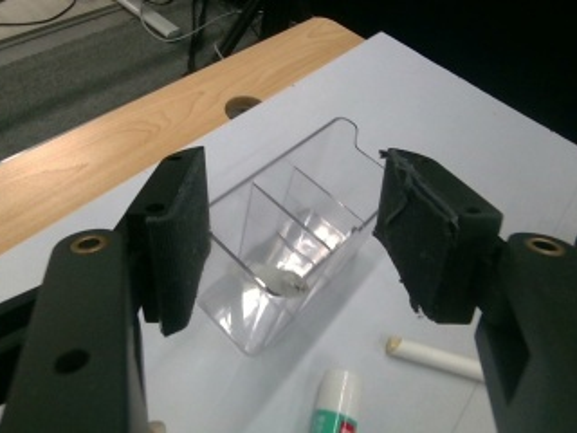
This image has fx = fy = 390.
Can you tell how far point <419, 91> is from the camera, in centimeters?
47.6cm
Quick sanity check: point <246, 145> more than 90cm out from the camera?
Nope
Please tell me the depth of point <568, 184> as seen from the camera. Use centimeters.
42.7cm
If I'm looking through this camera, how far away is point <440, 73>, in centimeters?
50.7cm
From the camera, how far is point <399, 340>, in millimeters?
273mm
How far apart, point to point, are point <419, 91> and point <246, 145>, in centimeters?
23.9cm
